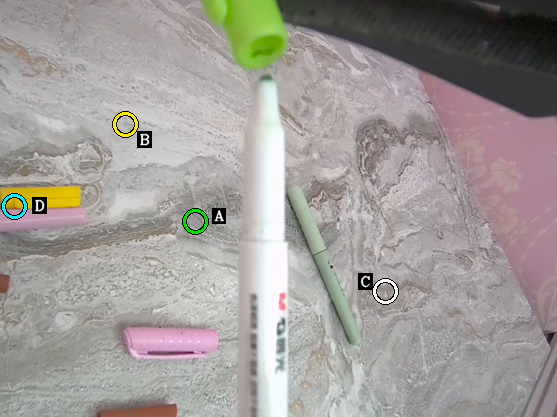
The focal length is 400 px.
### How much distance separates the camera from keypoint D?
21.1 centimeters

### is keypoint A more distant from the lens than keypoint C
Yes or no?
No

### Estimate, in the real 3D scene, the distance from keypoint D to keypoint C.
31.6 centimeters

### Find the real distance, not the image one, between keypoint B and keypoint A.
7.9 centimeters

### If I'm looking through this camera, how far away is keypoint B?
28.1 centimeters

